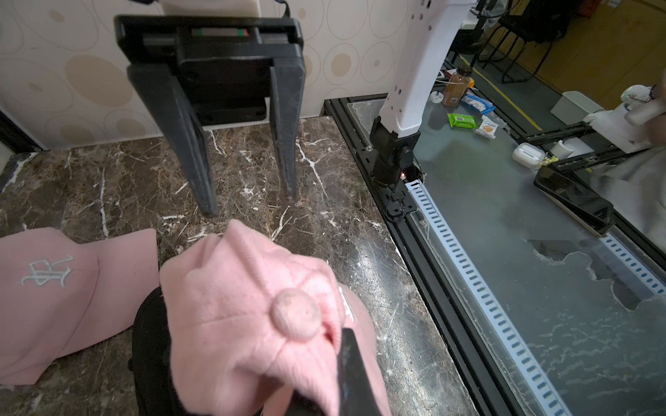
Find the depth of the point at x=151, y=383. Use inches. 10.1in
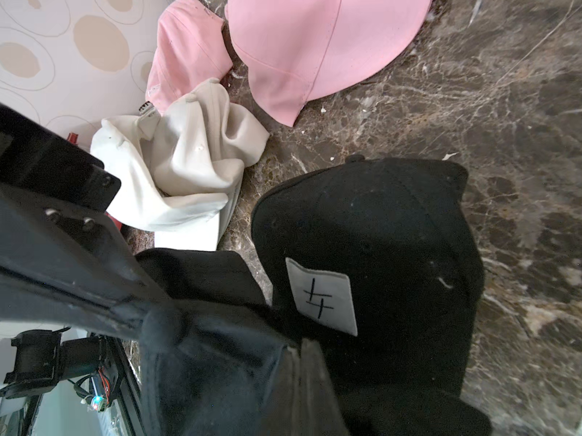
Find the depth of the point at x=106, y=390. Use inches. 17.7in
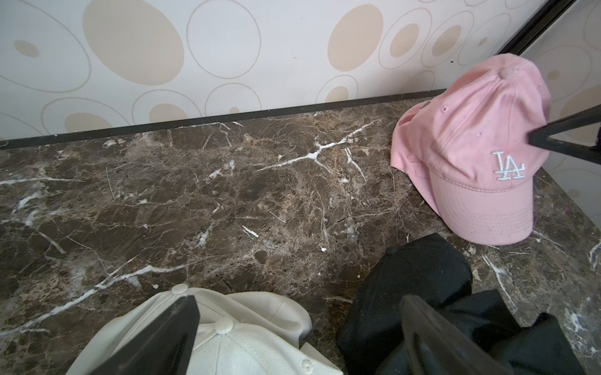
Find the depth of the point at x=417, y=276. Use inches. 8.8in
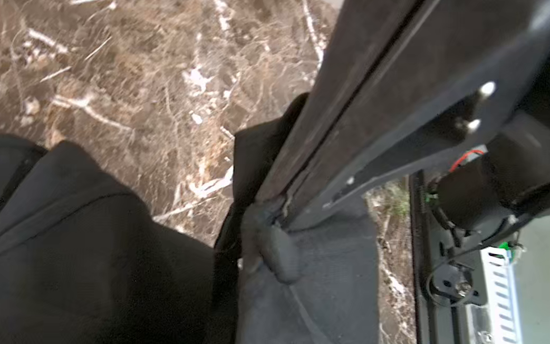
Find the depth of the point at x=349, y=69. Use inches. 4.2in
